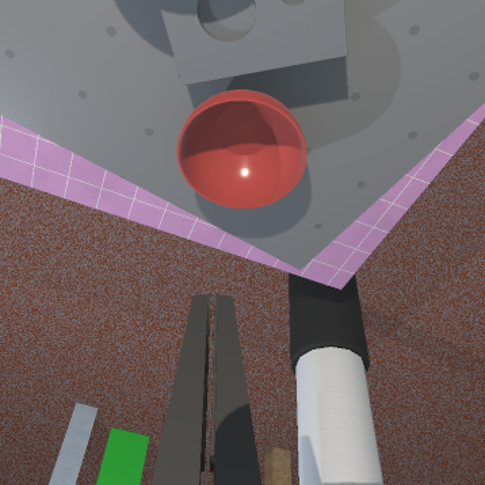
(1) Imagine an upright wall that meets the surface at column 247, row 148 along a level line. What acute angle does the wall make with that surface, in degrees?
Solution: 89°.
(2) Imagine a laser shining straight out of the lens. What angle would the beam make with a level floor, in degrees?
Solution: 47°.
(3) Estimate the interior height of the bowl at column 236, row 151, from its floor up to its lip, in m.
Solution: 0.040 meters.
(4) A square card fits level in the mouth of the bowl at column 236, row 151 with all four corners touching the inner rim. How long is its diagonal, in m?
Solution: 0.091 meters.
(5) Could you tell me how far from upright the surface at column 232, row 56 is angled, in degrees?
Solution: 90°.
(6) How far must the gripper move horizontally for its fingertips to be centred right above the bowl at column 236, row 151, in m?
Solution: 0.106 meters.
